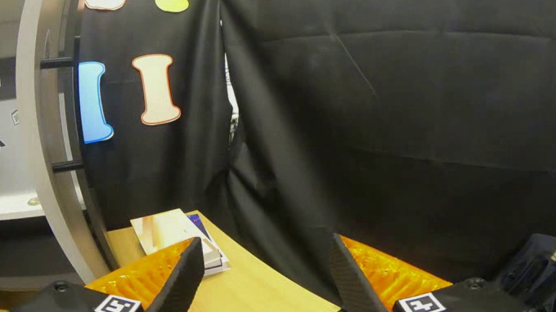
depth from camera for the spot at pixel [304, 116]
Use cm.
In camera coordinates, the spot at pixel [304, 116] has a depth of 84 cm.
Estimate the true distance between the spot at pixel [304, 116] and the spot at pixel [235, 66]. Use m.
From the spot at pixel [304, 116] to the spot at pixel [235, 66] it is 0.41 m.
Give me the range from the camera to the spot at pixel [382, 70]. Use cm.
The range from the camera to the spot at pixel [382, 70] is 62 cm.
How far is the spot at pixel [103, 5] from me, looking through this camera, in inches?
In camera coordinates, the spot at pixel [103, 5] has a depth of 24 in.
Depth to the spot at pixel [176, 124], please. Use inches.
The camera is separated from the spot at pixel [176, 124] by 38 in.
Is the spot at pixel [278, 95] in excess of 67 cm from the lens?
Yes.
